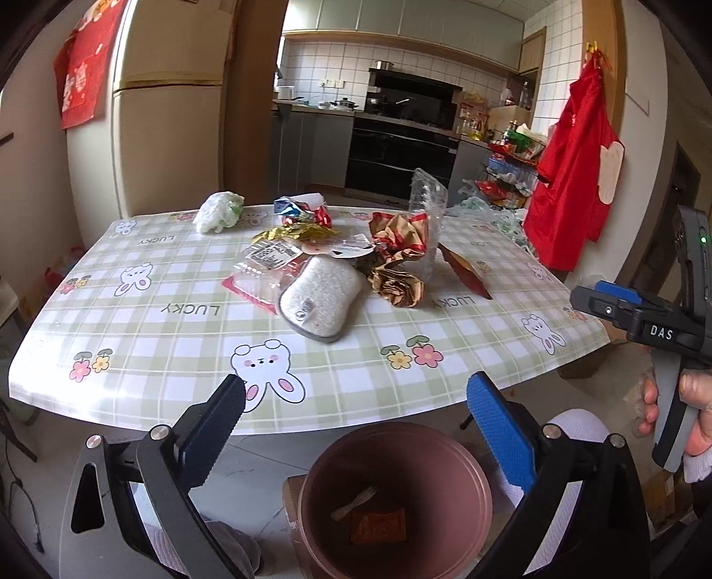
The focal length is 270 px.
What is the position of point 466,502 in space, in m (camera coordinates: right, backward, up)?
(0.168, -0.298, -0.308)

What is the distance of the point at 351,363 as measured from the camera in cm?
31.3

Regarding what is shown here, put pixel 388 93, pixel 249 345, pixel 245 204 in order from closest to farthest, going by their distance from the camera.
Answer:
pixel 249 345
pixel 245 204
pixel 388 93

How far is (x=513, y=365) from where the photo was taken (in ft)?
1.112

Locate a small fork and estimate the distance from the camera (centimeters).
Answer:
(354,503), 42.4 centimeters

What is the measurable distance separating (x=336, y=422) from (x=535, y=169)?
1932mm

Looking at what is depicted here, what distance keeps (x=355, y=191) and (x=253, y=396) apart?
7.676 ft

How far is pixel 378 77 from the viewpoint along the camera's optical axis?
2006 mm

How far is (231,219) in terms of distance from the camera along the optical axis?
1.694 ft

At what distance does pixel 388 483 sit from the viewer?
447 mm

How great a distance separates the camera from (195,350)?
0.287 meters

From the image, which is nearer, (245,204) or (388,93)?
(245,204)

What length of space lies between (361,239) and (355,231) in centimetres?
11.7

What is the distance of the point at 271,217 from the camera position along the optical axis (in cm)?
61.9

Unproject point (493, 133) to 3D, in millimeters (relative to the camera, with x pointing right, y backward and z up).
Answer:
(1242, -1900, 1453)

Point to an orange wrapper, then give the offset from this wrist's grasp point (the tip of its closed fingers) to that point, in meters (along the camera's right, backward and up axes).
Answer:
(378, 525), offset (0.050, -0.277, -0.427)

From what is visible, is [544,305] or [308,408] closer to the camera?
[308,408]

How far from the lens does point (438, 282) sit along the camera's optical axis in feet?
1.588

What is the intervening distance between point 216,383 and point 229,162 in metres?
1.015

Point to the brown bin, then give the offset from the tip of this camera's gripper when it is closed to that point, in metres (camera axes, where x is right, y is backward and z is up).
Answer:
(396,499), offset (0.090, -0.327, -0.394)
